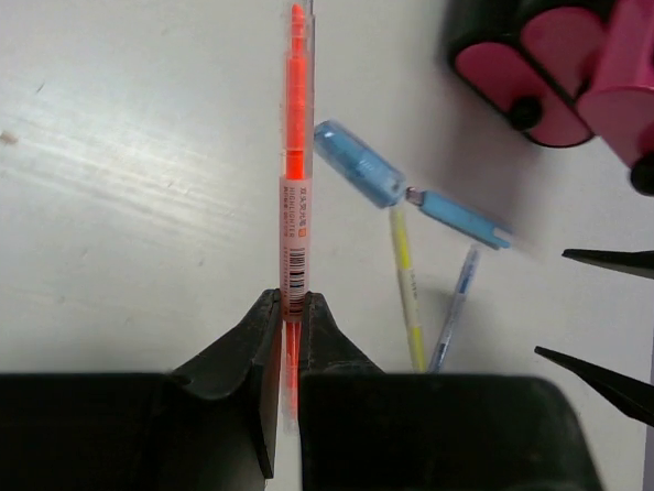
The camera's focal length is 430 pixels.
Input: If I'm looking through this camera, how far away is point (141,342) (cm)?
Output: 22.8 centimeters
Input: Of point (220,481) and point (25,415), which one is farther from the camera?
Output: point (220,481)
Input: How far off is point (459,232) from whoever took this picture (cm)?
Output: 39.5 centimeters
Input: Could you work out the distance between point (152,282) and point (220,481) (cm)?
Output: 19.1 centimeters
Input: How far does point (48,104) lie from the point of view of this shot (cm)?
Output: 20.5 centimeters
Input: Let me know the depth of point (152,282). Give it in cm.
Output: 23.2 centimeters
Input: Could you estimate how far point (412,328) is from the camera (cm)?
Output: 35.4 centimeters
